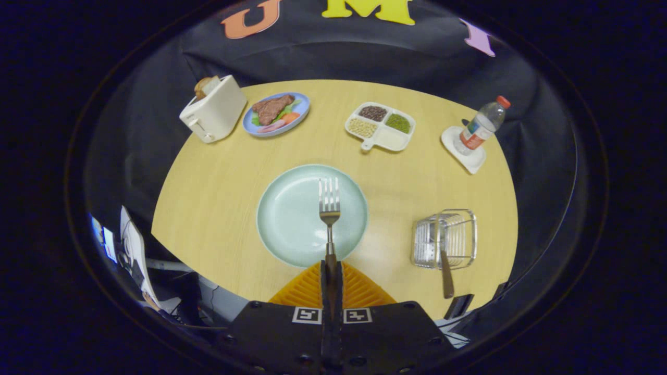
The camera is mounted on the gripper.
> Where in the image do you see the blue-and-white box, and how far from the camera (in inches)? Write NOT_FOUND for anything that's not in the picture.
NOT_FOUND
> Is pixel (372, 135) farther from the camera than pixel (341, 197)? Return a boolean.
True
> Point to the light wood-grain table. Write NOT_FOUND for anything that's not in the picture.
(219, 192)
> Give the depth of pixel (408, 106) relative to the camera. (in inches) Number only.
16.9
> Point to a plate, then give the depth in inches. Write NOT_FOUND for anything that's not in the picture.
(292, 219), 11.7 inches
